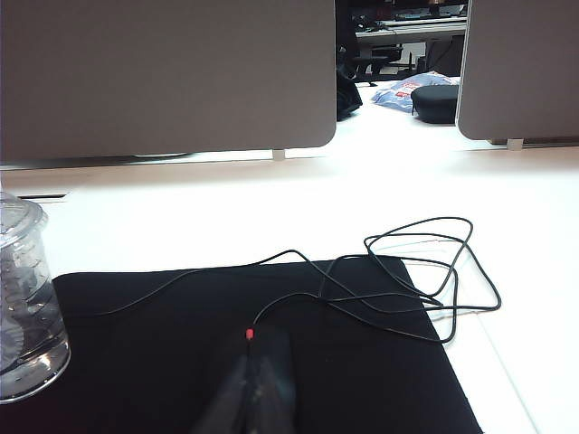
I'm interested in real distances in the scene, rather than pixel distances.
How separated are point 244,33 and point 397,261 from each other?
42.9cm

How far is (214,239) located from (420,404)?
0.979ft

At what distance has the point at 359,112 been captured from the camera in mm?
1023

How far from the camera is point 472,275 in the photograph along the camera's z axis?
15.62 inches

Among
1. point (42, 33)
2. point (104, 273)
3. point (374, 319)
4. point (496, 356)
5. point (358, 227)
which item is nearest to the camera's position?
point (496, 356)

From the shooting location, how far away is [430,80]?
3.641 ft

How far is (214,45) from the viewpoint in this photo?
2.105 ft

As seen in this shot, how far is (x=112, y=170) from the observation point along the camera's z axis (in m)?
0.737

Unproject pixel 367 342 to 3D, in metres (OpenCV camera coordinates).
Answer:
(0.057, 0.098, 0.320)

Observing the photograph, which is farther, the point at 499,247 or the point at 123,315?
the point at 499,247

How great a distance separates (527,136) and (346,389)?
0.608m

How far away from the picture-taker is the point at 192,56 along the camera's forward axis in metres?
0.650

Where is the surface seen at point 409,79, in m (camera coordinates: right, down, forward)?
(0.318, -0.379, 1.144)

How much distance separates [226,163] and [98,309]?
40.8cm

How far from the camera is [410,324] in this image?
0.336 metres

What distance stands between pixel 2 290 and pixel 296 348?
20.2 centimetres

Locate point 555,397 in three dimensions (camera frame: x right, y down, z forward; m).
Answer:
(0.172, 0.120, 0.271)

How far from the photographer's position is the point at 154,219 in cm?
54.8

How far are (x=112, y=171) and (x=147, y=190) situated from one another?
0.134 metres

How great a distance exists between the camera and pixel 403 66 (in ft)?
13.025

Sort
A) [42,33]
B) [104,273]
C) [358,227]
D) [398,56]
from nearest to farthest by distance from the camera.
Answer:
[104,273] < [358,227] < [42,33] < [398,56]

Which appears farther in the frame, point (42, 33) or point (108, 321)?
point (42, 33)
